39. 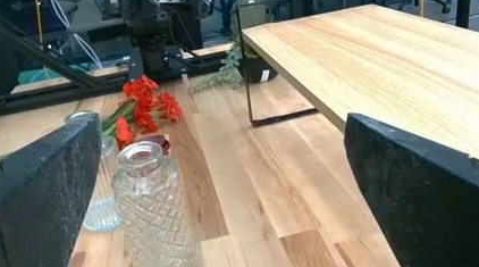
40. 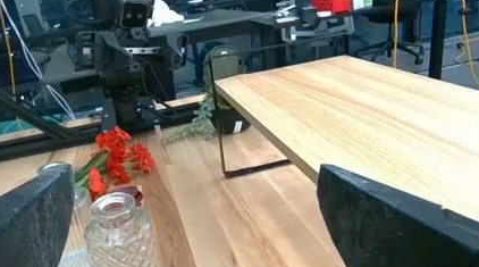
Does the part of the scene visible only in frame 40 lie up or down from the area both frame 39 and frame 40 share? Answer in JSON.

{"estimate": "up"}

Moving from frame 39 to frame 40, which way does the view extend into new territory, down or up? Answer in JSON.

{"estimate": "up"}

